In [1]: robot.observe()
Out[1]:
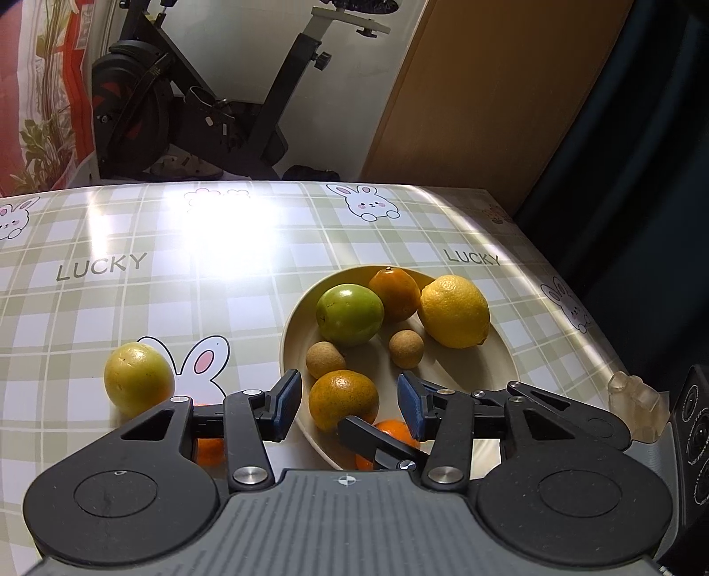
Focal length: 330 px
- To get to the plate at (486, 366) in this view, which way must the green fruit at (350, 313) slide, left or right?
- Right
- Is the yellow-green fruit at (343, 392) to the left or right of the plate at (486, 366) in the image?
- Left
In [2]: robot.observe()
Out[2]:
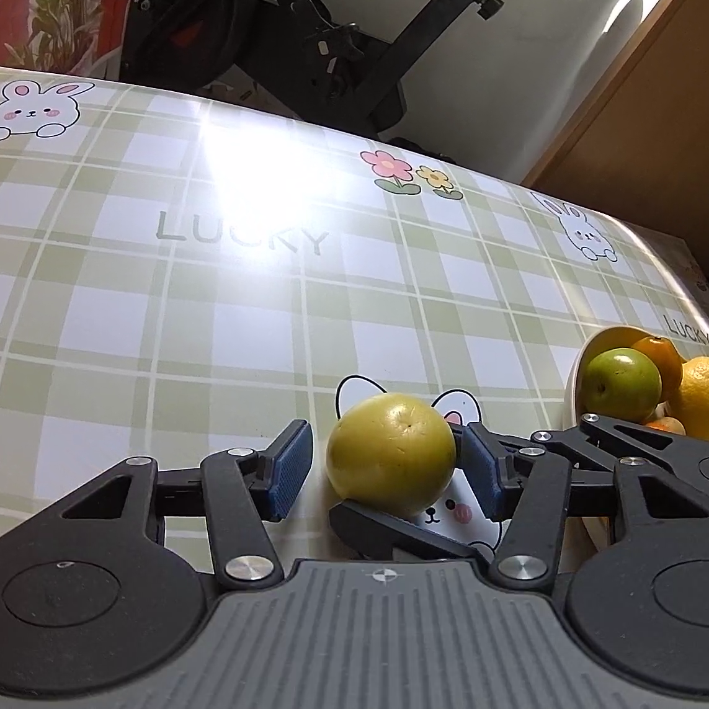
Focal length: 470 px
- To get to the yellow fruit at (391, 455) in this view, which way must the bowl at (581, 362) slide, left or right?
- Left
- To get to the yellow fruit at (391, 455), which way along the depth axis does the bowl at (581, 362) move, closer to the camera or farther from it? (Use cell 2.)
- Closer
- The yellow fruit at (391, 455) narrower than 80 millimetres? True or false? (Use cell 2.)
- True
